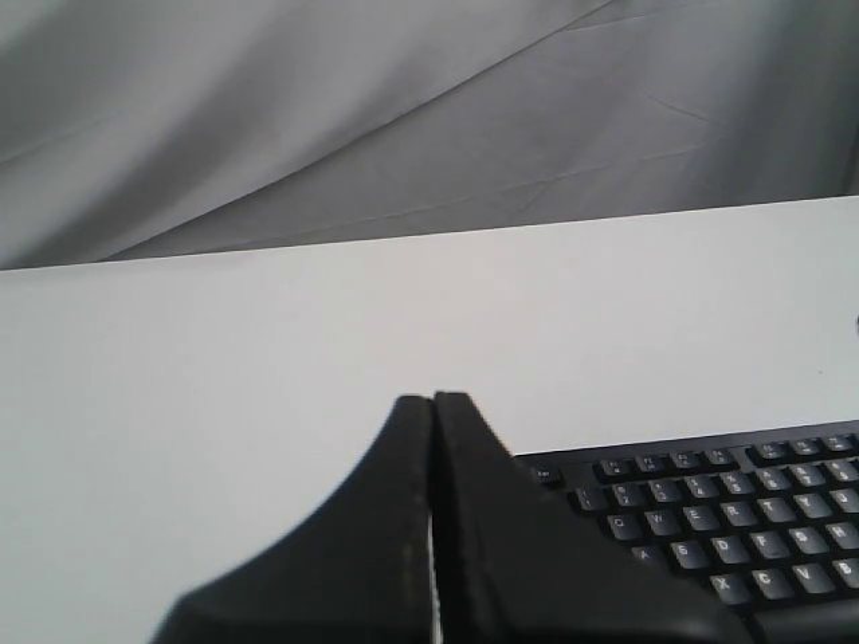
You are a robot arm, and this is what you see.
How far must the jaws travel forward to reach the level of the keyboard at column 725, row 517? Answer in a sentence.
To be level with the keyboard at column 725, row 517, the gripper must still advance 16.1 cm.
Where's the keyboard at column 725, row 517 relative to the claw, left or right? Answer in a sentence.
In the photo, the keyboard at column 725, row 517 is found to the right of the gripper.
